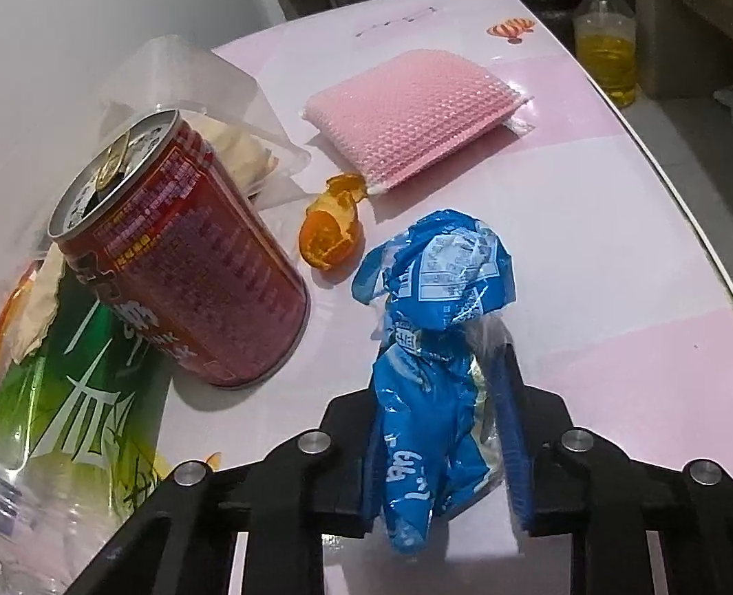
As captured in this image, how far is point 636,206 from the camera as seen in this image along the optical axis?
140 millimetres

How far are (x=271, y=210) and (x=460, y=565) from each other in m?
0.185

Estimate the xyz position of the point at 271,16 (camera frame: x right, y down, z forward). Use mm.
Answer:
(-323, -808, 1030)

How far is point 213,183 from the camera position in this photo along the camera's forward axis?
0.120 metres

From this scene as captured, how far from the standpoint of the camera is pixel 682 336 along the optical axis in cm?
10.7

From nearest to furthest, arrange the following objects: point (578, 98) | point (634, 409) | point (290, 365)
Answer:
1. point (634, 409)
2. point (290, 365)
3. point (578, 98)

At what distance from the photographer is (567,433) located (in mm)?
75

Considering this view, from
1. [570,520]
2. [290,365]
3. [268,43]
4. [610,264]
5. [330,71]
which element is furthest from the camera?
[268,43]

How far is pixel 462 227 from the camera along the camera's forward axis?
0.360 ft

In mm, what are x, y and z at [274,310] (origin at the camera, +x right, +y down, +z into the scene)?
(-34, 5, 153)

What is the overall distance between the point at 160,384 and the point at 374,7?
1.450 ft

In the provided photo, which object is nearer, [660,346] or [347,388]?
[660,346]

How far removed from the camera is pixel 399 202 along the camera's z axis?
189mm

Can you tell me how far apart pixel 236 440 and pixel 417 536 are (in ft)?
0.298

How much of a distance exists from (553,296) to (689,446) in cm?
6.9

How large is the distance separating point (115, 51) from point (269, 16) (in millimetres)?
650

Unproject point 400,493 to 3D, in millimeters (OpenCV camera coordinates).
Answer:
(6, 44, 89)

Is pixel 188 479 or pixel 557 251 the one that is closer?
pixel 188 479

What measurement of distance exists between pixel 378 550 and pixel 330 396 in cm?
5.7

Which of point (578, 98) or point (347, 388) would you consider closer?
point (347, 388)

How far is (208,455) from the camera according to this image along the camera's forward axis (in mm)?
153

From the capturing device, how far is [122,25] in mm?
550

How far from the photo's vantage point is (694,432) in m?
0.090
